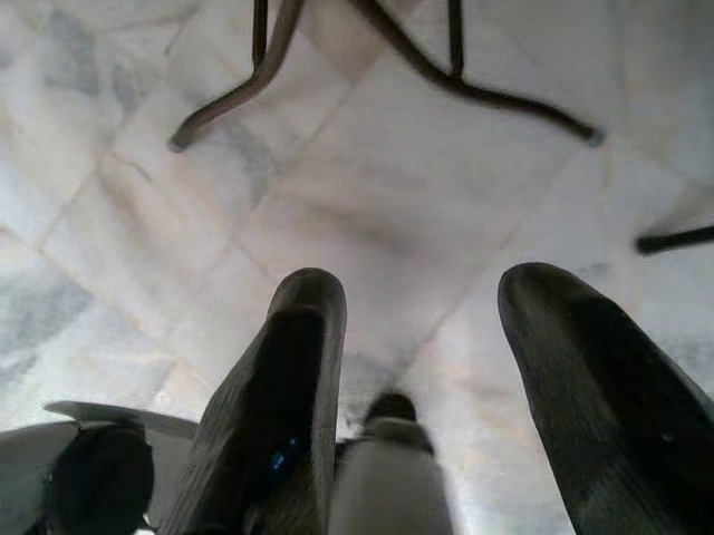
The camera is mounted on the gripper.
Quick one: point (275, 39) or point (527, 252), which is farther out from the camera? Tell me briefly.
=> Comparing point (527, 252) with point (275, 39), the object at greater depth is point (527, 252).
Give me the range from the camera to the floor at (368, 223). Tell me briefly.
=> The estimated depth of the floor at (368, 223) from the camera is 0.661 meters.
Which of point (127, 32) and point (562, 455) is at the front, depth-wise? Tell me briefly.
=> Between point (562, 455) and point (127, 32), the nearer to the camera turns out to be point (562, 455).
